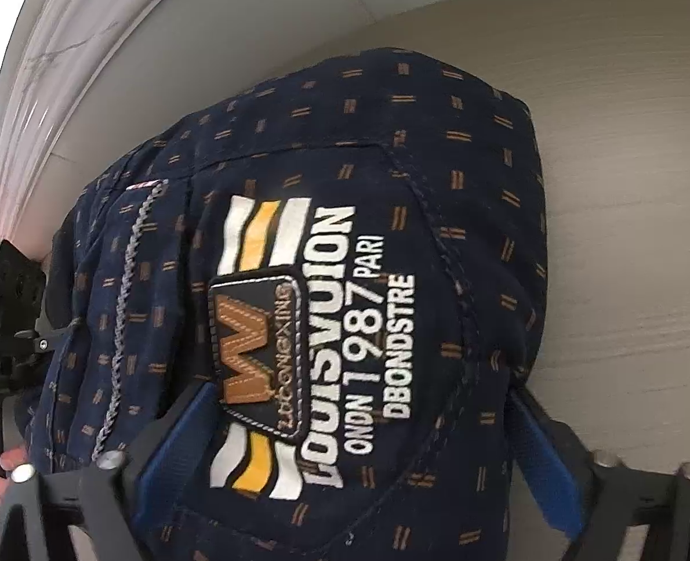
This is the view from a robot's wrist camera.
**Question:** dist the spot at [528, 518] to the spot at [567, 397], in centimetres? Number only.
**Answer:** 7.9

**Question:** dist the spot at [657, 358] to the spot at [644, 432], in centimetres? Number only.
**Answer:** 4.4

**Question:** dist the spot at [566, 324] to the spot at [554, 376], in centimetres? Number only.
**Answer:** 3.1

